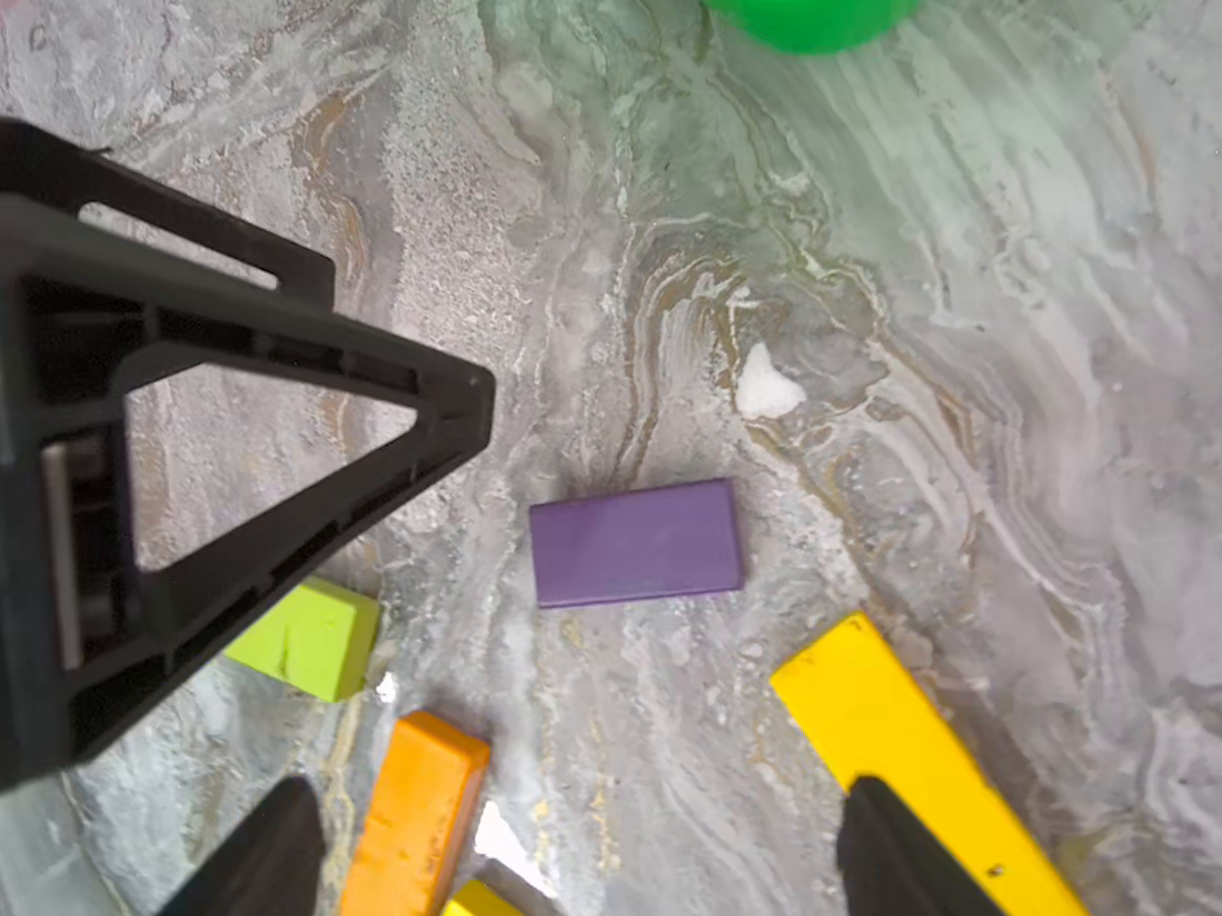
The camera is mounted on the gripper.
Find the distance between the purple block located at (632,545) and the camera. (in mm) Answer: 216 millimetres or so.
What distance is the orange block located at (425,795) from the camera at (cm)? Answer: 22.6 centimetres from the camera.
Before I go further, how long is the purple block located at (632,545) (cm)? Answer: 6.0 centimetres or so.
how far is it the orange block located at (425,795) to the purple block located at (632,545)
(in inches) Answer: I get 3.7 inches.
